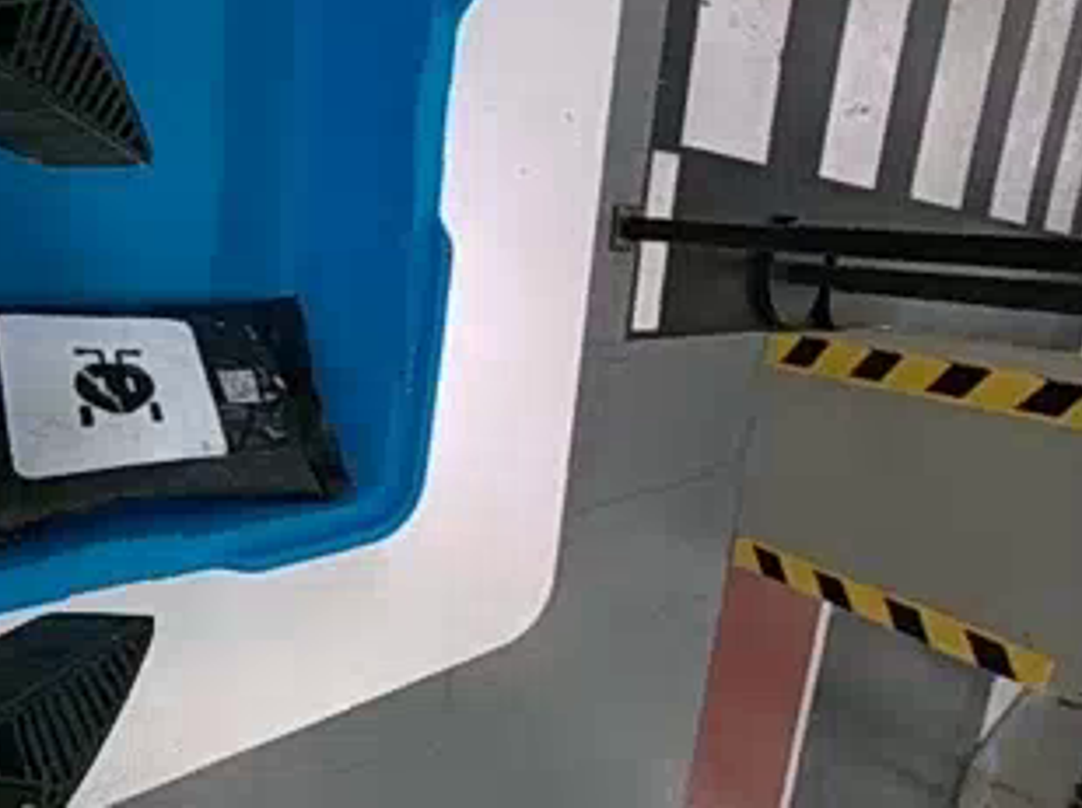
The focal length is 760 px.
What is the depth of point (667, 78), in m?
1.70
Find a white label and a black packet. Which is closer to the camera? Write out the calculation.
White label: at (106, 397), depth ~ 24.2 cm
Black packet: at (278, 466), depth ~ 27.1 cm
Comparison: 24.2 < 27.1
Closer: white label
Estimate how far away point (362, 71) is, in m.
0.29
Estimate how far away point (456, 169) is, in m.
0.38
